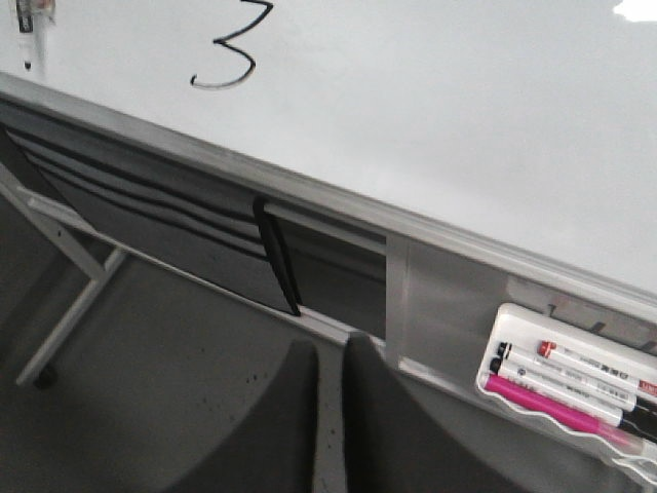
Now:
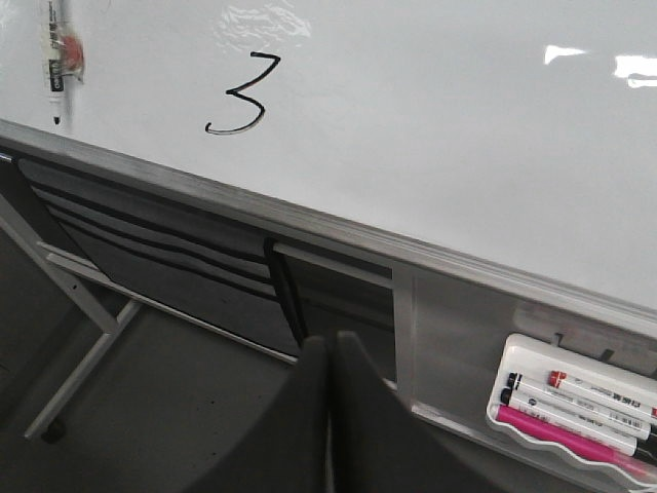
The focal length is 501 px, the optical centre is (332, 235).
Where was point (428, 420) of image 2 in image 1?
[415, 377]
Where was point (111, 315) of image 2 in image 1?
[98, 262]
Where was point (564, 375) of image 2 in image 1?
[554, 345]
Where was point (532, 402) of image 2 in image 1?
[521, 371]
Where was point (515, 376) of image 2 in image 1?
[506, 345]
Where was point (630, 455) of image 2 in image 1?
[615, 426]
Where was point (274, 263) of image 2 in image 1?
[264, 223]
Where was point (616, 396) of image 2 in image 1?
[604, 368]
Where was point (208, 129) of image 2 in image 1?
[194, 83]
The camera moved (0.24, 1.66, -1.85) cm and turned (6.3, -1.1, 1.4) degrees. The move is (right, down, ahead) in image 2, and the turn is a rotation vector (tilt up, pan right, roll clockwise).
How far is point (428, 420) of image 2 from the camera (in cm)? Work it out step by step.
Same point in image 1: (415, 377)
Lens distortion: small
With the camera's turn undone = (415, 377) rotated by (-6.3, 1.1, -1.4) degrees = (433, 437)
Shift in y = 437 - 420 = 17 px
Pixels from centre = 437 - 235 = 202 px
Depth = (focal length · move down - pixels from centre · move ahead) / shift = (501 · 1.66 - 202 · (-1.85)) / 17 = (831.66 - (-373.7)) / 17 = 1205.36 / 17 = 70.9 cm
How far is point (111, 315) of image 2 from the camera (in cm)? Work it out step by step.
Same point in image 1: (98, 262)
Lens distortion: small
With the camera's turn undone = (98, 262) rotated by (-6.3, 1.1, -1.4) degrees = (108, 323)
Shift in y = 323 - 315 = 8 px, too small to triangulate
Depth by eye ≈ 124.8 cm
